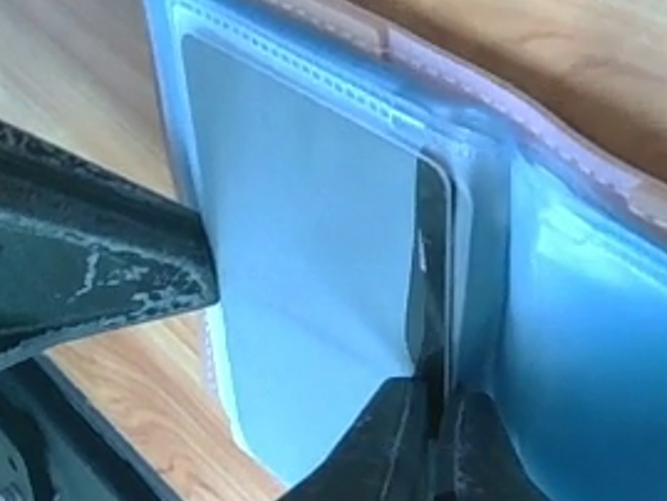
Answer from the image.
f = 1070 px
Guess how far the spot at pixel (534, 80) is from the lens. 4.9 inches
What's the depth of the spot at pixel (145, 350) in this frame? 10.3 inches
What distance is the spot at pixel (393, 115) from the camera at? 5.2 inches
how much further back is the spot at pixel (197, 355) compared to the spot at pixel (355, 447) 4.7 inches
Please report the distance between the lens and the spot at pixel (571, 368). 5.0 inches
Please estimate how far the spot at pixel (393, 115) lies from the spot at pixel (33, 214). 2.4 inches
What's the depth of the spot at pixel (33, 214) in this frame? 6.5 inches
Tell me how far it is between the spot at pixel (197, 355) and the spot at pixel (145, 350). 1.1 inches
